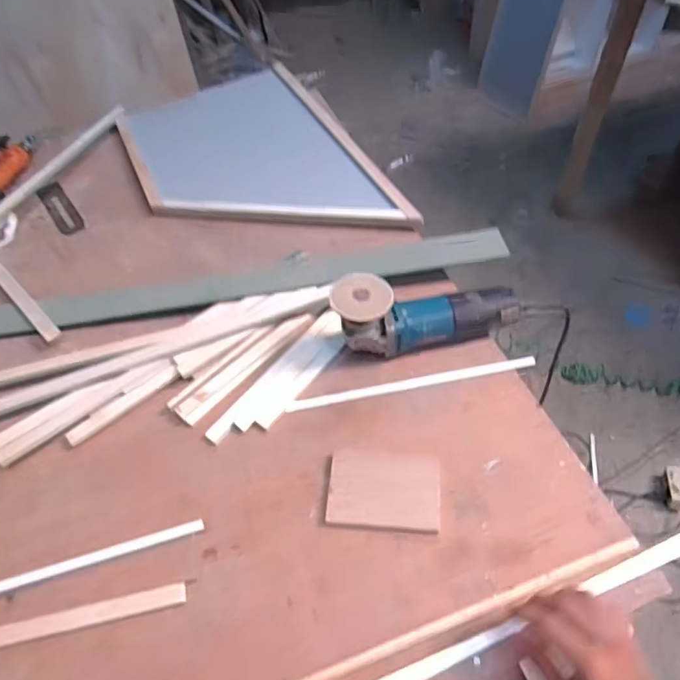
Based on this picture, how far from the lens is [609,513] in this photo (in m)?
0.58

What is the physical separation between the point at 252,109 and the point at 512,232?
1.49 metres

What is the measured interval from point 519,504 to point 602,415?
3.953 ft

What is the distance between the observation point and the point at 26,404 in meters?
0.71

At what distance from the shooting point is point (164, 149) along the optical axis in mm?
1076

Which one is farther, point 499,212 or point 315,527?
point 499,212

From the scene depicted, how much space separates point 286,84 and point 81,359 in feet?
2.63

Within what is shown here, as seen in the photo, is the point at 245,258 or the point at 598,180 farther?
the point at 598,180

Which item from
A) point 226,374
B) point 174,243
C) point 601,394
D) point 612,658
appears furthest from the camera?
point 601,394

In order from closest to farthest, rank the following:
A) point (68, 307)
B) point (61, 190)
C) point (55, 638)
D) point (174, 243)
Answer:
1. point (55, 638)
2. point (68, 307)
3. point (174, 243)
4. point (61, 190)

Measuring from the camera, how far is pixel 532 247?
2.25 meters

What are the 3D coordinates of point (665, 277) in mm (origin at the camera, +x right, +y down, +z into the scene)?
(1224, -235, 1940)

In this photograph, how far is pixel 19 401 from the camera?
71.0cm

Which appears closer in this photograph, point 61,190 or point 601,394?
point 61,190

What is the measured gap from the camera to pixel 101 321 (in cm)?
82.6

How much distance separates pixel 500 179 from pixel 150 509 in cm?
219.0

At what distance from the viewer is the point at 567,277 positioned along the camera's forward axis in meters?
2.14

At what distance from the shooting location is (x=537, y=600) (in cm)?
46.8

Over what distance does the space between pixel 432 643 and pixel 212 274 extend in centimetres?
62.4

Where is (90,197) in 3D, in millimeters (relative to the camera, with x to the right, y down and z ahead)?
(-500, -287, 1047)

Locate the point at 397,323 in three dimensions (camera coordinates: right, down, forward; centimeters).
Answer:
(7.6, -2.2, 68.9)

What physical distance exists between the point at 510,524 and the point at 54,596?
50.8 cm

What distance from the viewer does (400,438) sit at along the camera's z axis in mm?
654
